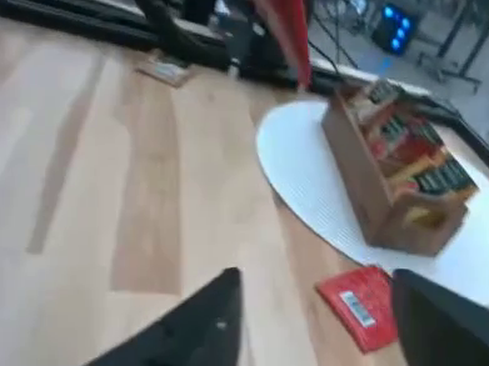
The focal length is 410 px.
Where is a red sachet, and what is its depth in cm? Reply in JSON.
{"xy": [357, 292], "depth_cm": 32.2}
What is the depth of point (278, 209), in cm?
37.9
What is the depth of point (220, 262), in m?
0.305
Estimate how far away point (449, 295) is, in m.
0.088
